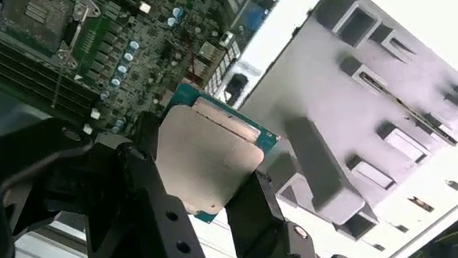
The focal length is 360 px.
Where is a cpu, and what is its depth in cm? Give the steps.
Location: (205, 164)
Edge pixels: (158, 129), (244, 180)
Apparent size = sqrt((244 - 158)^2 + (180 - 129)^2) = 100 px
Real size: about 4.2 cm
Depth = focal length * real size / apparent size = 360 * 4.2 / 100 = 15.1 cm
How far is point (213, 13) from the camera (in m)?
0.32
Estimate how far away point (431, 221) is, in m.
0.46
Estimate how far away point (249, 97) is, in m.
0.38
